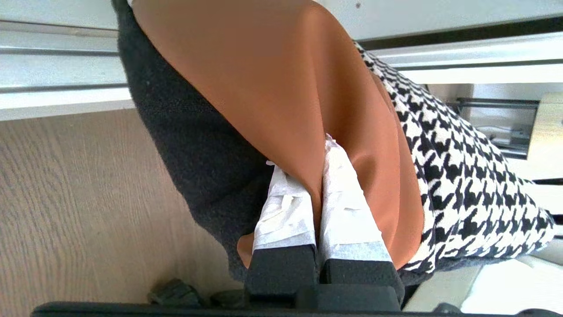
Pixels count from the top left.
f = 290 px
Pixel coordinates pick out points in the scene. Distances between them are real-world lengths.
the spot at 25,99 ↔ the spot at 30,273 distance:
261 mm.
the spot at 23,103 vs the spot at 455,294 closest:
The spot at 23,103.
the spot at 25,99 depth beyond the spot at 203,189:
192 mm.
the spot at 85,45 depth (from camera):
323 mm.
depth at the spot at 30,273:
415 mm.
depth to the spot at 254,161:
131 mm.
